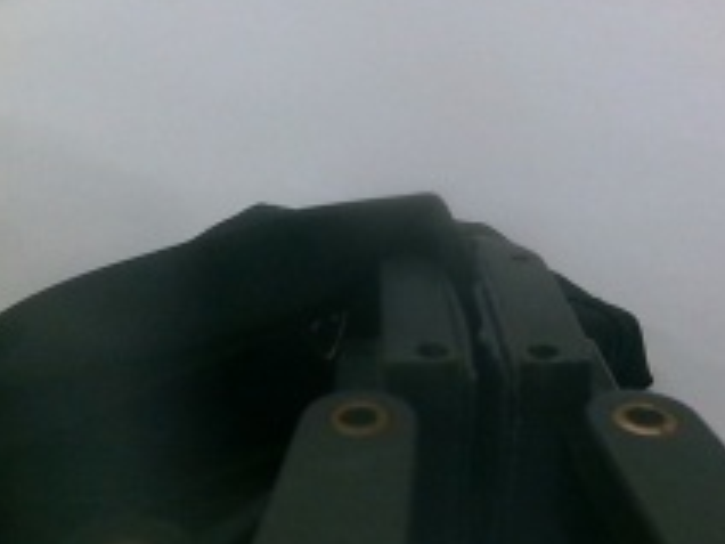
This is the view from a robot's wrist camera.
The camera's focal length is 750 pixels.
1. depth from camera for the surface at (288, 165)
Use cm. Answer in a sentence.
From where the picture was taken, the surface at (288, 165) is about 25.1 cm away.
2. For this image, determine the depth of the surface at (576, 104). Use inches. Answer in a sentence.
The range from the camera to the surface at (576, 104) is 10.1 in.
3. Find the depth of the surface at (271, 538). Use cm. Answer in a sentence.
The surface at (271, 538) sits 5.6 cm from the camera.
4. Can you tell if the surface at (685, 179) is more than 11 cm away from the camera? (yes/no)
yes
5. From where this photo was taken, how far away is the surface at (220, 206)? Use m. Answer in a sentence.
The camera sees the surface at (220, 206) at a depth of 0.242 m.
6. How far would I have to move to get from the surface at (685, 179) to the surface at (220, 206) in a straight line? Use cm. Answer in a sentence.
The distance from the surface at (685, 179) to the surface at (220, 206) is 14.7 cm.
